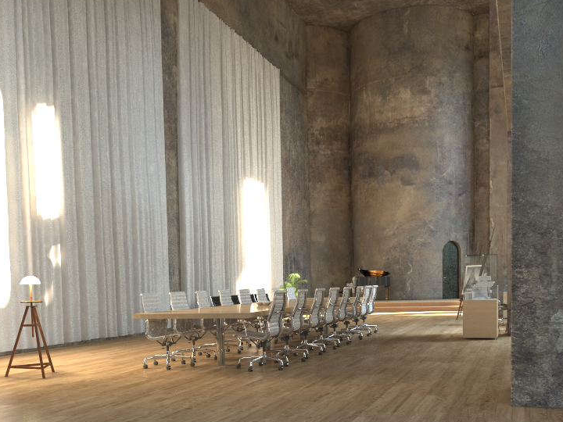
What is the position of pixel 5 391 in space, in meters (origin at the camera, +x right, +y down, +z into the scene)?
(-3.04, 1.96, 7.29)

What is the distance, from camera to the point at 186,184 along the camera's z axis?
17949 millimetres

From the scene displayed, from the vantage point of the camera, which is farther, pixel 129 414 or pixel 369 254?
pixel 369 254

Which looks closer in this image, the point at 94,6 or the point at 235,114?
the point at 94,6

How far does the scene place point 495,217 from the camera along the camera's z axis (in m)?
20.1

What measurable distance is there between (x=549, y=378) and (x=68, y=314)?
948cm

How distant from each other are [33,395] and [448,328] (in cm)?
1058

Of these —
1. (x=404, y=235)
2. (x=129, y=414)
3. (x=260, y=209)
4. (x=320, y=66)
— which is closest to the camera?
(x=129, y=414)

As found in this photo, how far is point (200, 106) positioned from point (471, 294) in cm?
1066

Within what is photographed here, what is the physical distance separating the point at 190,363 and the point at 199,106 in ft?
35.4

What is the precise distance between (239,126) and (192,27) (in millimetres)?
3680

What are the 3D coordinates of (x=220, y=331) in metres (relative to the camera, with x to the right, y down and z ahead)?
(-0.84, 1.64, 9.30)

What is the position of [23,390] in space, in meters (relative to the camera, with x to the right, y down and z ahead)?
(-2.85, 1.96, 7.31)

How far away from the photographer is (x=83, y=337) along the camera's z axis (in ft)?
43.4

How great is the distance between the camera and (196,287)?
18.1 metres

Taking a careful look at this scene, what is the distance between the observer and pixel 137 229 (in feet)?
50.3

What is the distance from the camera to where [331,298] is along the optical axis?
37.3ft

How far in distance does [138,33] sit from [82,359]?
8.57m

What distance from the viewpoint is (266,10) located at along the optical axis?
2518 centimetres

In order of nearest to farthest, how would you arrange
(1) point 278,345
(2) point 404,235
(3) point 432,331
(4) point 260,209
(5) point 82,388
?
(5) point 82,388, (1) point 278,345, (3) point 432,331, (4) point 260,209, (2) point 404,235

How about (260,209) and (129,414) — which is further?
(260,209)

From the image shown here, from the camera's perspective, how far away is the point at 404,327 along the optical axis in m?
16.0

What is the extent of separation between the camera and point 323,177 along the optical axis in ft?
95.9
